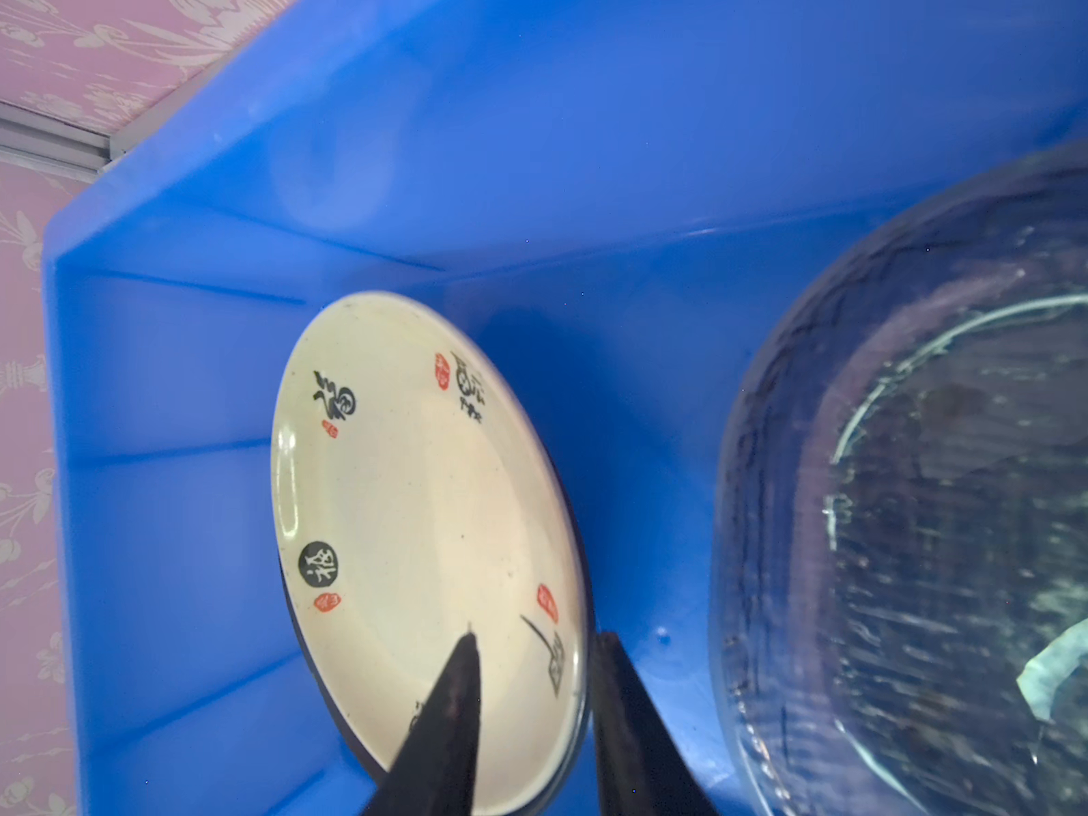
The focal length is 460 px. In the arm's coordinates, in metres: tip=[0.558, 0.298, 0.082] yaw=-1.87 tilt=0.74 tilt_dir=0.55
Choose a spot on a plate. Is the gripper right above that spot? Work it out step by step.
Plate: pixel (423, 511)
Where the gripper would land: (630, 575)
Offset right in the picture ~ -0.071 m
Offset up in the picture ~ 0.013 m
Picture right, in the arm's axes = (cos(yaw), sin(yaw)) = (cos(-1.87), sin(-1.87)) = (-0.295, -0.956)
Picture up, in the arm's axes = (-sin(yaw), cos(yaw)) = (0.956, -0.295)
Move = offset right * picture right + offset up * picture up = -0.071 * (-0.295, -0.956) + 0.013 * (0.956, -0.295) = (0.033, 0.064) m
Target = tip + move = (0.558, 0.298) + (0.033, 0.064) = (0.591, 0.362) m
Distance to move = sqrt(0.033**2 + 0.064**2) = 0.072 m
Lined up (within 0.02 m)? 0.072 >= 0.02, so no
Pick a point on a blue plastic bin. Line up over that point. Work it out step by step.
Blue plastic bin: pixel (600, 173)
Where the gripper would land: (630, 575)
Offset right in the picture ~ 0.014 m (measured parallel to the ground, though from here the point appears left of the landing spot)
Offset up in the picture ~ 0.092 m
Picture right, in the arm's axes = (cos(yaw), sin(yaw)) = (cos(-1.87), sin(-1.87)) = (-0.295, -0.956)
Picture up, in the arm's axes = (-sin(yaw), cos(yaw)) = (0.956, -0.295)
Move = offset right * picture right + offset up * picture up = 0.014 * (-0.295, -0.956) + 0.092 * (0.956, -0.295) = (0.084, -0.041) m
Target = tip + move = (0.558, 0.298) + (0.084, -0.041) = (0.642, 0.257) m
Distance to move = sqrt(0.084**2 + (-0.041)**2) = 0.093 m
Already lined up (within 0.02 m)? 0.093 >= 0.02, so no
